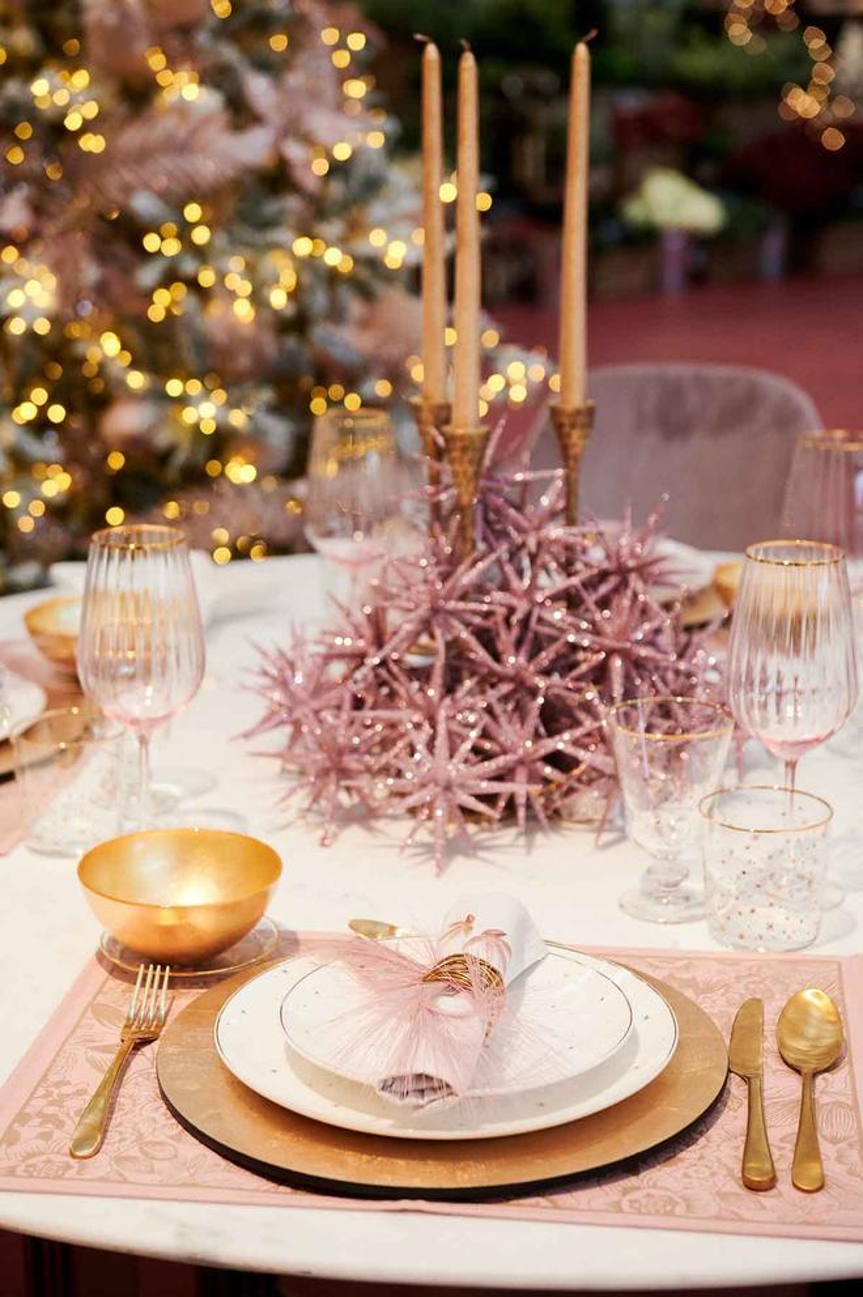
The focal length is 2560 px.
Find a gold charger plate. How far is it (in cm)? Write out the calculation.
Pixel: (426, 1161)
Edge pixels: (179, 1122), (697, 1118)
Apparent size = √((697 − 179)² + (1122 − 1118)²) = 518 px
Actual size ≈ 29.4 cm
Distance = focal length × actual size ÷ apparent size = 2560 × 29.4 ÷ 518 = 145.3 cm
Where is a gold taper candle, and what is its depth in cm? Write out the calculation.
Pixel: (468, 254)
Edge pixels: (466, 426), (468, 50)
Apparent size = √((468 − 466)² + (426 − 50)²) = 376 px
Actual size ≈ 27.6 cm
Distance = focal length × actual size ÷ apparent size = 2560 × 27.6 ÷ 376 = 187.9 cm
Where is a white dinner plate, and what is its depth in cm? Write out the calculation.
Pixel: (434, 1121)
Edge pixels: (222, 1058), (658, 1074)
Apparent size = √((658 − 222)² + (1074 − 1058)²) = 436 px
Actual size ≈ 25.1 cm
Distance = focal length × actual size ÷ apparent size = 2560 × 25.1 ÷ 436 = 147.4 cm
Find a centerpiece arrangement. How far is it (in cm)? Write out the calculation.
Pixel: (484, 585)
Edge pixels: (438, 859), (582, 42)
Apparent size = √((582 − 438)² + (859 − 42)²) = 830 px
Actual size ≈ 62.1 cm
Distance = focal length × actual size ÷ apparent size = 2560 × 62.1 ÷ 830 = 191.5 cm
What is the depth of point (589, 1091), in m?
1.471
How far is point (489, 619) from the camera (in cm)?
191.2
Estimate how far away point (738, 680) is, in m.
1.771
